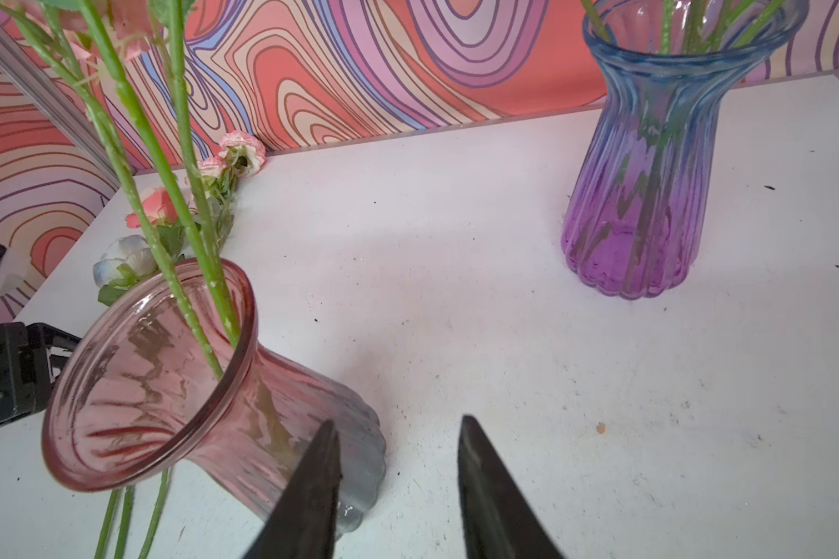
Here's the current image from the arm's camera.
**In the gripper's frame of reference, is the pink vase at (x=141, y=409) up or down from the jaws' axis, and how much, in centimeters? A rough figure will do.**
Move the gripper 7 centimeters down.

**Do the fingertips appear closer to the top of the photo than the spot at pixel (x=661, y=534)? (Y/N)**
Y.

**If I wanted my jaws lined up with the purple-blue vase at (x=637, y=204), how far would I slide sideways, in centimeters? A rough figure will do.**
It's 18 centimeters right.

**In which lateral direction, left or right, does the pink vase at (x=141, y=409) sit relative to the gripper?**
For the pink vase at (x=141, y=409), it's left.

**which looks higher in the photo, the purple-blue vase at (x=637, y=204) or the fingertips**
In the photo, the purple-blue vase at (x=637, y=204) appears higher than the fingertips.

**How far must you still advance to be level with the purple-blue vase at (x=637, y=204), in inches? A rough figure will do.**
Roughly 7 inches ahead of the tips.

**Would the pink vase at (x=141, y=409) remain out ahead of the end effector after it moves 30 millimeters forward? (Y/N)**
Y

